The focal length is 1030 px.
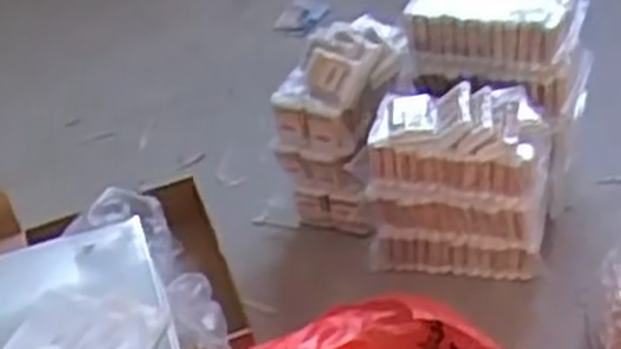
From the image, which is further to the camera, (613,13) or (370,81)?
(613,13)

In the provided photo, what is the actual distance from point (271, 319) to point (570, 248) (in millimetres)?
405

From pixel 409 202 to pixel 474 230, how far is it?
0.087 meters

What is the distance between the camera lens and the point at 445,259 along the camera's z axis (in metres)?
1.373

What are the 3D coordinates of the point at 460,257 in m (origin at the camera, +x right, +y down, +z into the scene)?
(0.190, 0.105, 1.355)

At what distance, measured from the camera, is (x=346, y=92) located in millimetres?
1315

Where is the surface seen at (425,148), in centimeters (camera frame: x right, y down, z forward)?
(13.7, -3.3, 125.4)

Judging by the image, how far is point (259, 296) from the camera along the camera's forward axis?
1431mm

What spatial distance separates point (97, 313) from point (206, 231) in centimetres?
73.7

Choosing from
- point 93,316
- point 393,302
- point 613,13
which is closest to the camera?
point 93,316

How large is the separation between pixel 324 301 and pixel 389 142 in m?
0.287

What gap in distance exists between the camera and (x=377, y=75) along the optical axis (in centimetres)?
131.4

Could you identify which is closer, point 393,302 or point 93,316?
point 93,316

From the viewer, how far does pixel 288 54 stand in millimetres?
1779

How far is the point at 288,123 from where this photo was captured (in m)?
1.373

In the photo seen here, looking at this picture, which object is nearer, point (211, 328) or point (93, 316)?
point (93, 316)

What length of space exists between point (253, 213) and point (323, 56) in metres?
0.286

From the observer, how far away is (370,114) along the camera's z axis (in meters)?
1.351

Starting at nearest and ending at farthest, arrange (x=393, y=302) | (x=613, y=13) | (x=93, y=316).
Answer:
(x=93, y=316), (x=393, y=302), (x=613, y=13)

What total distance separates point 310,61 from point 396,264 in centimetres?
29.4

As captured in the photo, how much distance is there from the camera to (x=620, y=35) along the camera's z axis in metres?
1.474

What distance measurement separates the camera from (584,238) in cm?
139.5

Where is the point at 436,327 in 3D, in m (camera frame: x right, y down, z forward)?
(0.140, 0.170, 1.199)
